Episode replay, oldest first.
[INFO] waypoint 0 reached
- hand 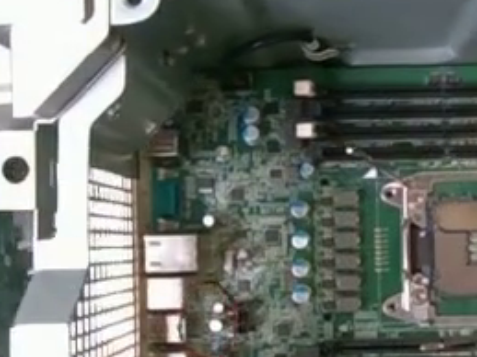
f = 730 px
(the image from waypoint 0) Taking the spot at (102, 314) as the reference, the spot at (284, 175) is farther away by 7.5 centimetres.
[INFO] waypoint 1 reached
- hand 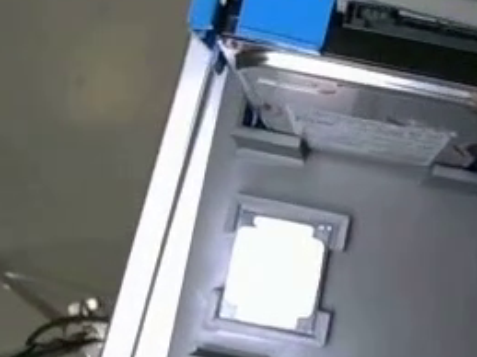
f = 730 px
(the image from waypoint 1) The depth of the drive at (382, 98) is 22.5 centimetres.
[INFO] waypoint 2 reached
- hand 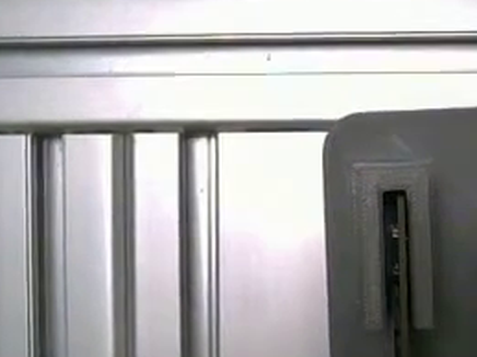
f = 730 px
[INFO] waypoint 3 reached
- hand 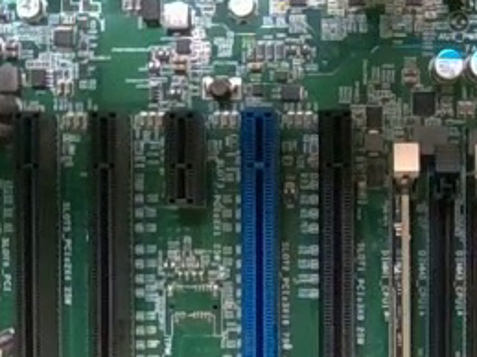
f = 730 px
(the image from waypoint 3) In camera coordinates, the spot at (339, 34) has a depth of 20.0 centimetres.
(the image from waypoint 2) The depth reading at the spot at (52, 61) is 20.1 centimetres.
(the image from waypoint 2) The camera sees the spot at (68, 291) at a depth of 19.5 centimetres.
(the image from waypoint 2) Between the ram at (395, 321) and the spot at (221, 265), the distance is 4.9 centimetres.
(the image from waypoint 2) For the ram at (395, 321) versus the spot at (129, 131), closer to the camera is the ram at (395, 321).
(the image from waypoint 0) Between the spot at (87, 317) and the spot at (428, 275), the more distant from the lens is the spot at (428, 275).
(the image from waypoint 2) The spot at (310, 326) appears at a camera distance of 18.2 centimetres.
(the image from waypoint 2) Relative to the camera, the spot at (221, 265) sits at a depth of 18.8 centimetres.
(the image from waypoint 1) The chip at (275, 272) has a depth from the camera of 34.4 centimetres.
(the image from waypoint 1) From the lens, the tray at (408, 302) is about 34.4 centimetres away.
